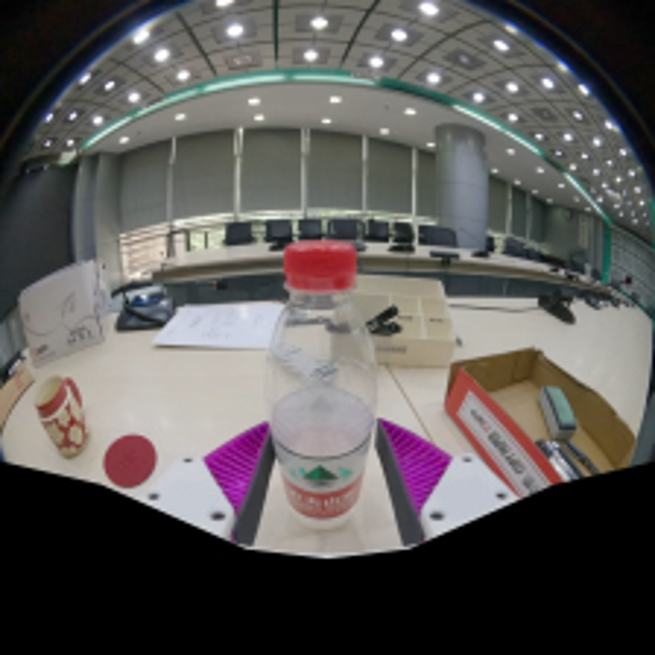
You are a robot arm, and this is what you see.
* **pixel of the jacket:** can't see any jacket
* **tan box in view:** yes
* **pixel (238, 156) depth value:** 151.1 inches
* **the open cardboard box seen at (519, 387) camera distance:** 13.6 inches
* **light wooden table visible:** yes
